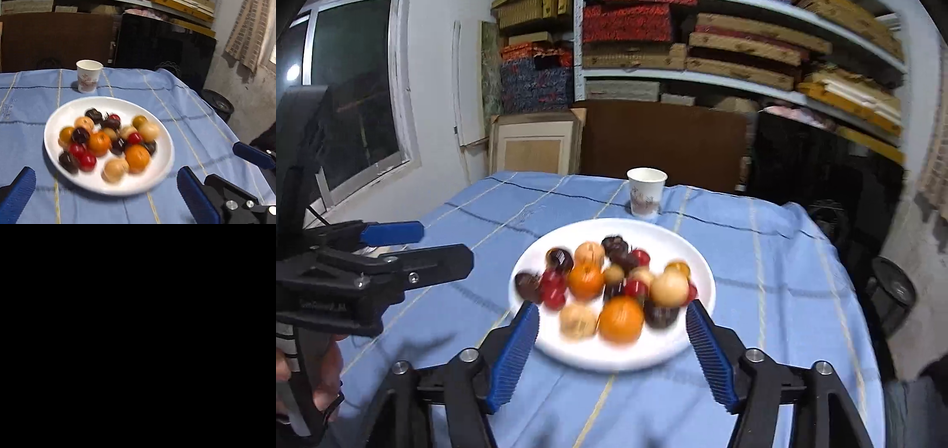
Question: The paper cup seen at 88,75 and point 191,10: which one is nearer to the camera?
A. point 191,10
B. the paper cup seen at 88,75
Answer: B.

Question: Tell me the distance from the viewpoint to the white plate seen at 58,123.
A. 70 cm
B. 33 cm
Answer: B.

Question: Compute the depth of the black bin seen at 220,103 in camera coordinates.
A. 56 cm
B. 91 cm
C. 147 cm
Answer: C.

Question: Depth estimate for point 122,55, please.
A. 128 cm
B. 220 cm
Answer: A.

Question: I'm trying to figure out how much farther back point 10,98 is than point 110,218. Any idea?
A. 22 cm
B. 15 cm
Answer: B.

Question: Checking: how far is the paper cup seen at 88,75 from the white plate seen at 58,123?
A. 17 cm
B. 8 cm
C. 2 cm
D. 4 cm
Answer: A.

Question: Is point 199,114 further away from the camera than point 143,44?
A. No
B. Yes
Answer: A.

